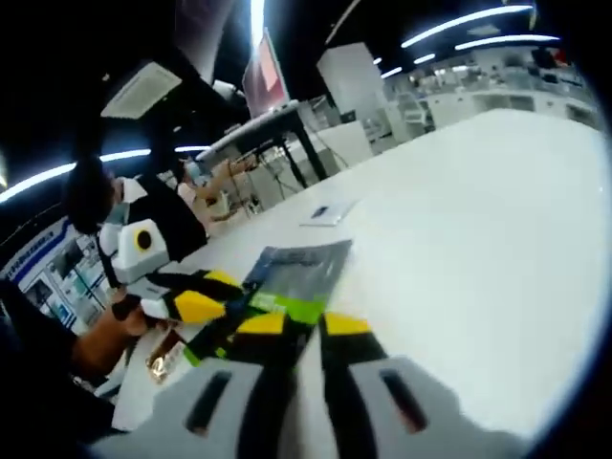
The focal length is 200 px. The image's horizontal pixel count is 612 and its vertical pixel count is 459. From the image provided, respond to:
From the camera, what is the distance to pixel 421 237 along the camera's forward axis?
14.4cm

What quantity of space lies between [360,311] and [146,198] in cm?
70.5

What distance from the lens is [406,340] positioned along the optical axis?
3.30 inches

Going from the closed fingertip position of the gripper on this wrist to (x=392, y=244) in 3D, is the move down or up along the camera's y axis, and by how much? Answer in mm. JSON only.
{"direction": "up", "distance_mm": 40}

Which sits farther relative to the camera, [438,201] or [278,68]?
[278,68]

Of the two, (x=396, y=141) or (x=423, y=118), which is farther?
(x=396, y=141)

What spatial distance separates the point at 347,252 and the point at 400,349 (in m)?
0.099

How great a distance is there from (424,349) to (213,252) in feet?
1.169

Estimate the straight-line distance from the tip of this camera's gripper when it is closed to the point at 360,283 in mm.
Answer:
33

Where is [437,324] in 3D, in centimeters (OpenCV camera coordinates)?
(7.1, 5.3, 8.1)

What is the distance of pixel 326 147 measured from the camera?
5.703 ft

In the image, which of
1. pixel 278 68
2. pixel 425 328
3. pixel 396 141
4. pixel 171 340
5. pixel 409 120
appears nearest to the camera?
pixel 425 328

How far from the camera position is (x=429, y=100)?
6.240ft

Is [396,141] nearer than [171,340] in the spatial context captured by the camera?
No

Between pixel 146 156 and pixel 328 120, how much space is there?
184.45 inches

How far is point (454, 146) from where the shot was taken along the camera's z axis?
26.4 cm

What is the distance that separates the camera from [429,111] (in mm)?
2071

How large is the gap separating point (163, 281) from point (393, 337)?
24.2 centimetres

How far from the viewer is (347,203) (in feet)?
0.866

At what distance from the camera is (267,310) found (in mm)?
152

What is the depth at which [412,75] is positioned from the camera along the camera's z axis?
3.412 m

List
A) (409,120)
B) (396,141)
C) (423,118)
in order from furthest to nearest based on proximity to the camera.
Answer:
(396,141) → (409,120) → (423,118)

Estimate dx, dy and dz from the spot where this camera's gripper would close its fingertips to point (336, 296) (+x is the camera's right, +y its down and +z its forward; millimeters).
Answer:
(11, -5, 9)

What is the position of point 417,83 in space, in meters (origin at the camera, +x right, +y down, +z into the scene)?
(2.813, -3.575, 3.486)

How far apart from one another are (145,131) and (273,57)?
421.7 centimetres

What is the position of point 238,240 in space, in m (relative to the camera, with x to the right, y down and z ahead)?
(-0.117, 0.025, 0.338)

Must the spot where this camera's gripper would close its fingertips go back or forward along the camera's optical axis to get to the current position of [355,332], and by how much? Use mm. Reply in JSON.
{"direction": "back", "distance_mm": 41}
